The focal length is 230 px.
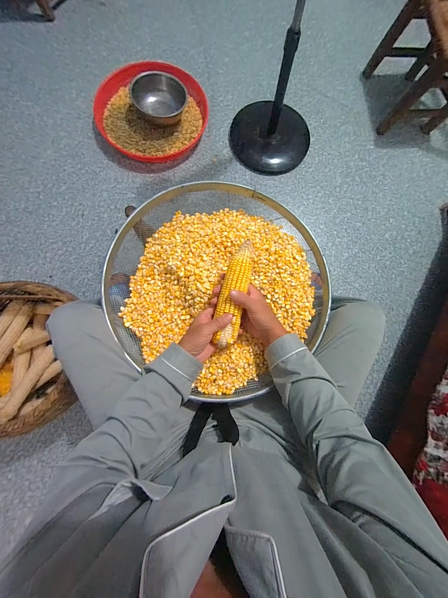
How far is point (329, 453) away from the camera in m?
0.353

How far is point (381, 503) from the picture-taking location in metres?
0.255

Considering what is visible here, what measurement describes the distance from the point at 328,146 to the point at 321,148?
35 mm

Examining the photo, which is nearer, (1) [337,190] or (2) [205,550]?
(2) [205,550]

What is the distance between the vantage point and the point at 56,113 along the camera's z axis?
1013 mm

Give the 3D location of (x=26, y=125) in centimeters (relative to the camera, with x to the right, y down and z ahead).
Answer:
(-85.7, -75.3, 99.7)

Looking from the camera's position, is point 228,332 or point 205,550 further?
point 228,332

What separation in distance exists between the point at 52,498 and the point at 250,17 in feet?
6.326

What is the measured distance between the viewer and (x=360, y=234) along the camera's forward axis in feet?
3.292

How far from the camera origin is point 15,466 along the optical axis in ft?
2.527

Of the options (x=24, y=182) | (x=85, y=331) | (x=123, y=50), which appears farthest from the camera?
(x=123, y=50)

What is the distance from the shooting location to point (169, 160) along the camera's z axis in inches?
39.43

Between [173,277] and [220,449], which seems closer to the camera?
[220,449]

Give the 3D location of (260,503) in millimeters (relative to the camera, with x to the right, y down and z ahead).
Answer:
(39, 214, 241)

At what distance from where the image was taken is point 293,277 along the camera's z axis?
548 millimetres

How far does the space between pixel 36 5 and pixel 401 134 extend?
1.784 m

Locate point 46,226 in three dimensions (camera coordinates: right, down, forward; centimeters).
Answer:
(-71.5, -29.0, 92.3)

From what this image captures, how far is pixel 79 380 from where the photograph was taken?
401 mm

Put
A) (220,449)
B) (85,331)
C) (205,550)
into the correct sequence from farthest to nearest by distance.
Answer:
(85,331), (220,449), (205,550)

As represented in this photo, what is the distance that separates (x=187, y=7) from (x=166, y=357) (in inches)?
68.63

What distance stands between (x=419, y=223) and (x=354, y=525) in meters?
1.215

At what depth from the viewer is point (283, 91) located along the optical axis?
32.64 inches

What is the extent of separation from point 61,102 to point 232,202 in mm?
893
